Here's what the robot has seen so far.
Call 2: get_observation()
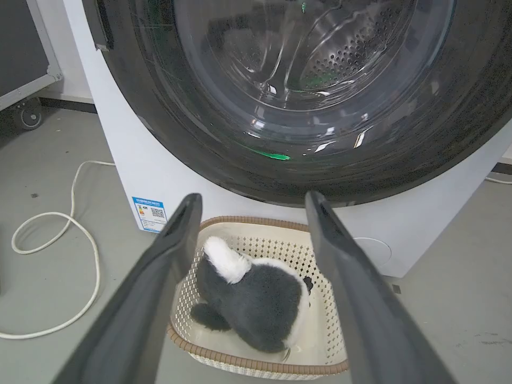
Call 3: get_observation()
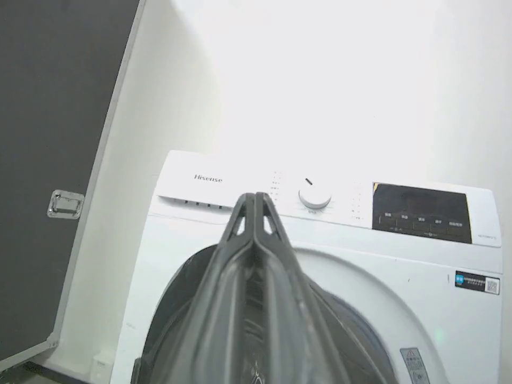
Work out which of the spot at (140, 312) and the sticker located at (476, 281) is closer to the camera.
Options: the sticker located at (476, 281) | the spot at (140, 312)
the sticker located at (476, 281)

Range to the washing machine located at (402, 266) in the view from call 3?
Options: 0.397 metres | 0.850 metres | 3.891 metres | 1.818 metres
0.397 metres

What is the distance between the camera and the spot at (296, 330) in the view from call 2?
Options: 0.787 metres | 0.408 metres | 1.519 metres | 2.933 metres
0.408 metres

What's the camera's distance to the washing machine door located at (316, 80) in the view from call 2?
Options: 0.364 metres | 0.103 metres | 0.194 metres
0.364 metres

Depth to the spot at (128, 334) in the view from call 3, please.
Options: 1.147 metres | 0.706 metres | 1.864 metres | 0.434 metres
0.434 metres

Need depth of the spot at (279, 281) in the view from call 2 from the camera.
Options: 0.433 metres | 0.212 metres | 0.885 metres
0.433 metres

